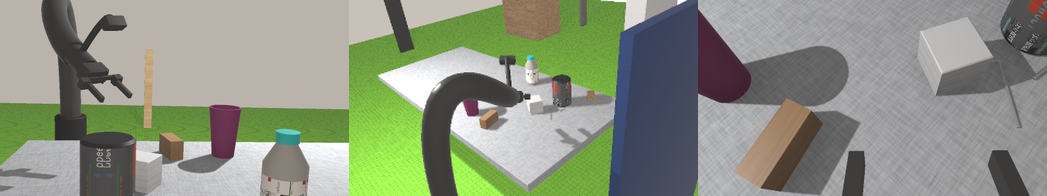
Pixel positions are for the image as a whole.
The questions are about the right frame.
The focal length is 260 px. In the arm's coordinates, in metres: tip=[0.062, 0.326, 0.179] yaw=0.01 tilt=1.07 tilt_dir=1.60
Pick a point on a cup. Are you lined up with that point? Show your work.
Cup: at (718, 66)
Where the gripper would land, going straight down: (914, 182)
Offset right in the picture ≈ -0.179 m
Offset up in the picture ≈ 0.097 m
Picture right, in the arm's axes = (cos(yaw), sin(yaw)) = (cos(0.01), sin(0.01)) = (1.000, 0.010)
Picture up, in the arm's axes = (-sin(yaw), cos(yaw)) = (-0.010, 1.000)
Move = offset right × picture right + offset up × picture up = -0.179 × (1.000, 0.010) + 0.097 × (-0.010, 1.000) = (-0.180, 0.095) m
Target = tip + move = (0.062, 0.326) + (-0.180, 0.095) = (-0.118, 0.421) m
Length of the move = √((-0.180)² + 0.095²) = 0.204 m
Lined up (within 0.02 m)? 0.204 ≥ 0.02, so no
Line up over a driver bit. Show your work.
Driver bit: at (1042, 71)
Where the gripper would land, going straight down: (914, 182)
Offset right in the picture ≈ 0.145 m
Offset up in the picture ≈ 0.111 m
Picture right, in the arm's axes = (cos(yaw), sin(yaw)) = (cos(0.01), sin(0.01)) = (1.000, 0.010)
Picture up, in the arm's axes = (-sin(yaw), cos(yaw)) = (-0.010, 1.000)
Move = offset right × picture right + offset up × picture up = 0.145 × (1.000, 0.010) + 0.111 × (-0.010, 1.000) = (0.144, 0.112) m
Target = tip + move = (0.062, 0.326) + (0.144, 0.112) = (0.206, 0.438) m
Length of the move = √(0.144² + 0.112²) = 0.182 m
Lined up to begin with (within 0.02 m)? 0.182 ≥ 0.02, so no
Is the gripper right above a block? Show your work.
Block: at (779, 147)
Where the gripper would land, going straight down: (914, 182)
Offset right in the picture ≈ -0.116 m
Offset up in the picture ≈ 0.026 m
Picture right, in the arm's axes = (cos(yaw), sin(yaw)) = (cos(0.01), sin(0.01)) = (1.000, 0.010)
Picture up, in the arm's axes = (-sin(yaw), cos(yaw)) = (-0.010, 1.000)
Move = offset right × picture right + offset up × picture up = -0.116 × (1.000, 0.010) + 0.026 × (-0.010, 1.000) = (-0.116, 0.025) m
Target = tip + move = (0.062, 0.326) + (-0.116, 0.025) = (-0.054, 0.351) m
Length of the move = √((-0.116)² + 0.025²) = 0.119 m
Lined up (within 0.02 m)? 0.119 ≥ 0.02, so no
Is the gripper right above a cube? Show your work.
Cube: at (953, 55)
Where the gripper would land, going straight down: (914, 182)
Offset right in the picture ≈ 0.040 m
Offset up in the picture ≈ 0.106 m
Picture right, in the arm's axes = (cos(yaw), sin(yaw)) = (cos(0.01), sin(0.01)) = (1.000, 0.010)
Picture up, in the arm's axes = (-sin(yaw), cos(yaw)) = (-0.010, 1.000)
Move = offset right × picture right + offset up × picture up = 0.040 × (1.000, 0.010) + 0.106 × (-0.010, 1.000) = (0.039, 0.106) m
Target = tip + move = (0.062, 0.326) + (0.039, 0.106) = (0.101, 0.432) m
Length of the move = √(0.039² + 0.106²) = 0.113 m
Lined up (within 0.02 m)? 0.113 ≥ 0.02, so no
